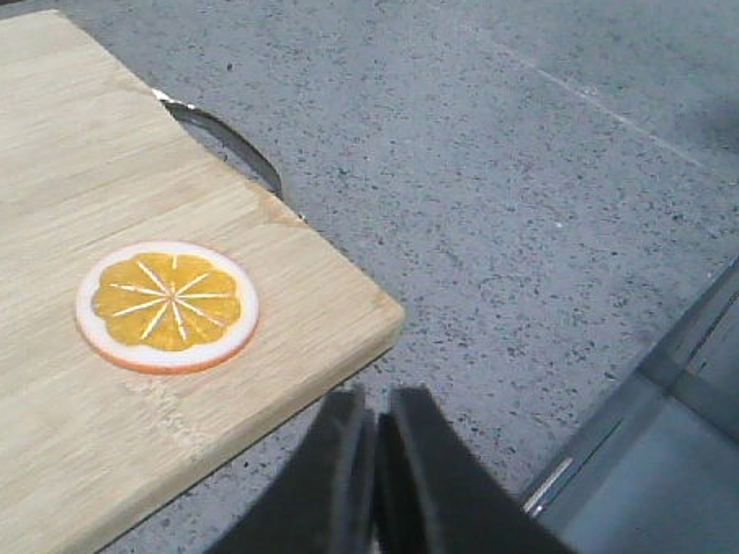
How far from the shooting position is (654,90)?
0.476m

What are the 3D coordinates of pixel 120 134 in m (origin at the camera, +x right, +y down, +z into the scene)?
(-0.103, -0.059, 0.333)

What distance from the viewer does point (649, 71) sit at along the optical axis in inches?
19.44

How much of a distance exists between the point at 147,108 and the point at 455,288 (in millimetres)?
154

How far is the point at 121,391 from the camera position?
24.7cm

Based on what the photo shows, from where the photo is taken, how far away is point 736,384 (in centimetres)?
133.1

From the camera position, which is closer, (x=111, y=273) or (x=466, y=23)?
(x=111, y=273)

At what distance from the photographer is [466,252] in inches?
13.58

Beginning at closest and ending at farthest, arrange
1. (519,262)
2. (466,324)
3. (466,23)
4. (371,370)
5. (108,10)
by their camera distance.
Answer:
(371,370) → (466,324) → (519,262) → (108,10) → (466,23)

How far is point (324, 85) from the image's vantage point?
1.362 feet

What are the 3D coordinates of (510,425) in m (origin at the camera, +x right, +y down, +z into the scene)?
(0.050, 0.052, 0.284)

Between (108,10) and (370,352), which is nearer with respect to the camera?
(370,352)

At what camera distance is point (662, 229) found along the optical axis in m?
0.381

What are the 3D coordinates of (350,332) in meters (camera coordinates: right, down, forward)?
(-0.007, 0.019, 0.281)

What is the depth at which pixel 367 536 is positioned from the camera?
0.104 m

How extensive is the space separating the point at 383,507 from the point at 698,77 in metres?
0.462

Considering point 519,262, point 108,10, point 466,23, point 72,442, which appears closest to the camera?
point 72,442

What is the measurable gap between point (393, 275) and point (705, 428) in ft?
4.178

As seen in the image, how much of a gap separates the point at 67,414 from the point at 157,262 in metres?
0.064

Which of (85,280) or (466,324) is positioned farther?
(466,324)

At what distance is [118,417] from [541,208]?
219 millimetres

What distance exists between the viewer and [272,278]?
0.954 ft

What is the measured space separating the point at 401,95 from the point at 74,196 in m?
0.187
